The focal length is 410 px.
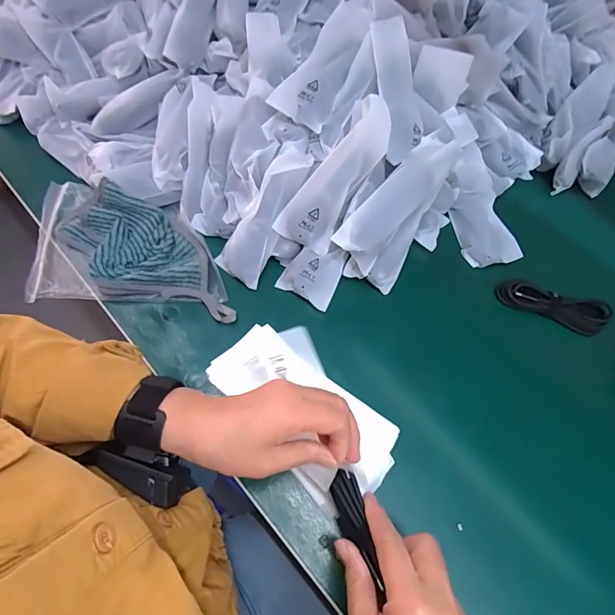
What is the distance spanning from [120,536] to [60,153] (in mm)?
453

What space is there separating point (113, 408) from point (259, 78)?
0.356 meters

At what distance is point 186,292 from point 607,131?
55.6 cm

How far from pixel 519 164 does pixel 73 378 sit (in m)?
0.526

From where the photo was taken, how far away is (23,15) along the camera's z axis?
504 mm

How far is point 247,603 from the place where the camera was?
0.383 m

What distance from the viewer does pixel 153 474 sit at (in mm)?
306

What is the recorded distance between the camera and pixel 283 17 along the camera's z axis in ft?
1.527

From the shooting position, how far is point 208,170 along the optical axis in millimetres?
448

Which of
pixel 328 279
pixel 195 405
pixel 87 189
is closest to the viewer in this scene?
pixel 195 405

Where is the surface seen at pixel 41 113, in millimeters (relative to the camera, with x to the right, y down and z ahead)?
(-330, -240, 504)

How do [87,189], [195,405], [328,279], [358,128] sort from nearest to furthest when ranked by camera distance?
[195,405]
[358,128]
[328,279]
[87,189]

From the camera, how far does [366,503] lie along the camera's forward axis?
30.8 cm

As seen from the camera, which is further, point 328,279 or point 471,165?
point 471,165

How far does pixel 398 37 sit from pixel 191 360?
395mm

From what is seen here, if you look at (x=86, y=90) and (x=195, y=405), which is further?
(x=86, y=90)

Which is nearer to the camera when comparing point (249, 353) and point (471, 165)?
point (249, 353)

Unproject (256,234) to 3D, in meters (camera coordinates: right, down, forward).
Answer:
(-0.053, -0.077, 0.428)

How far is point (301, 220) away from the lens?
1.353 ft

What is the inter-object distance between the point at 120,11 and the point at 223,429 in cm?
53.0

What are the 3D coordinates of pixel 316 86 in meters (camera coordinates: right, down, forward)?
(0.009, -0.225, 0.413)

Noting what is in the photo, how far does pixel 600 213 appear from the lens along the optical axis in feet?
1.673

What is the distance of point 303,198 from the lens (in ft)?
1.359
